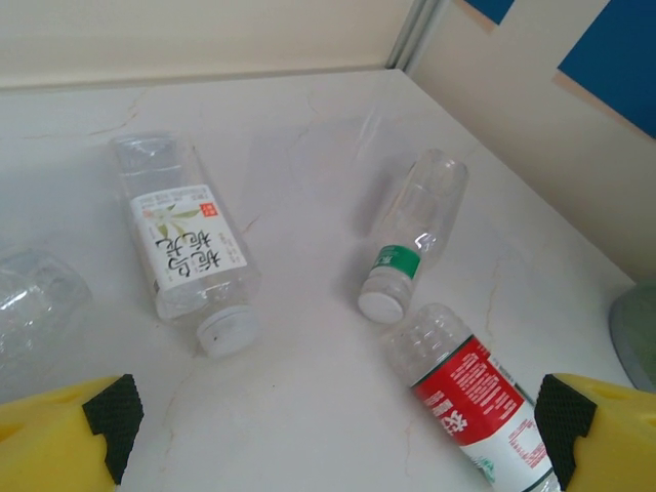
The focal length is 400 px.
Q1. After turning the image a quarter turn counterclockwise, would the red label at x=477, y=395 sit above or below the white label at x=190, y=246?
A1. above

Q2. Would swinging the camera left bring the red label at x=477, y=395 closer to the middle of the image?
A2. no

Q3. If the arm reached for the image centre instead of the white label at x=190, y=246, which way would it be off from the white label at x=190, y=246, left or right?
A3. right

